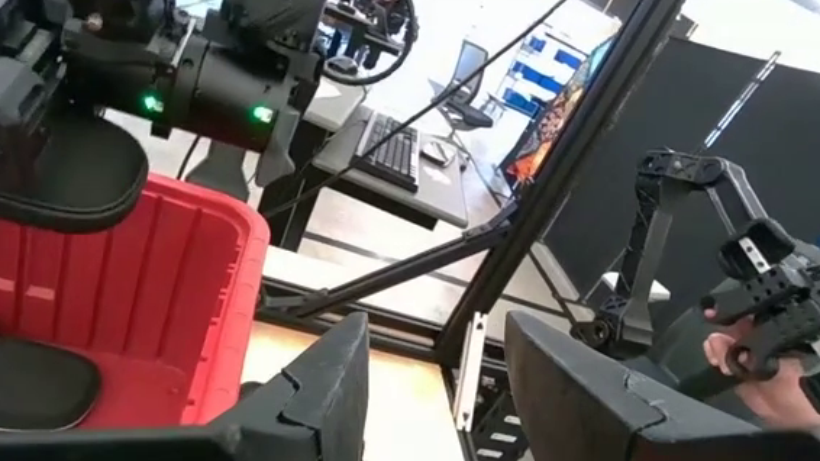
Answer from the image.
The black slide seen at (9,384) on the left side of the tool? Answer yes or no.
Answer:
Yes
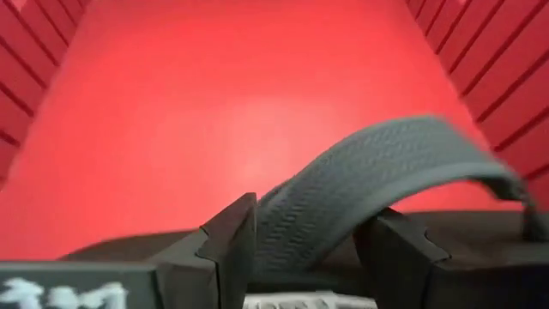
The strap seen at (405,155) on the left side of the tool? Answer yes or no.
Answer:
No
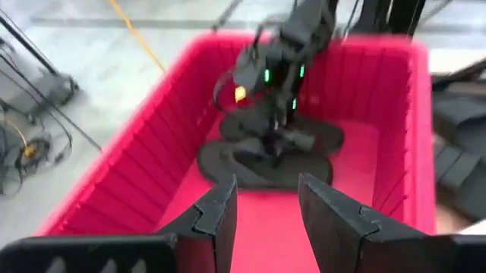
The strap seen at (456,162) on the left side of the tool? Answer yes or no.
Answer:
No
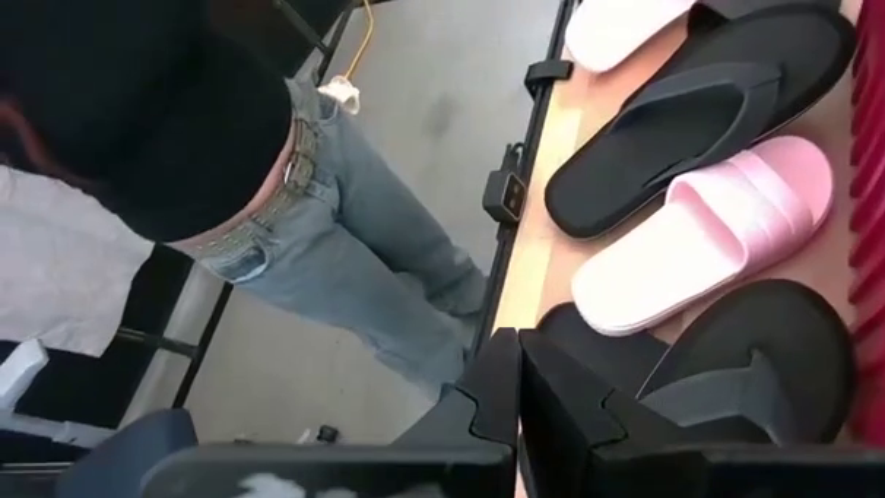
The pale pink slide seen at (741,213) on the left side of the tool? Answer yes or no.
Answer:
No
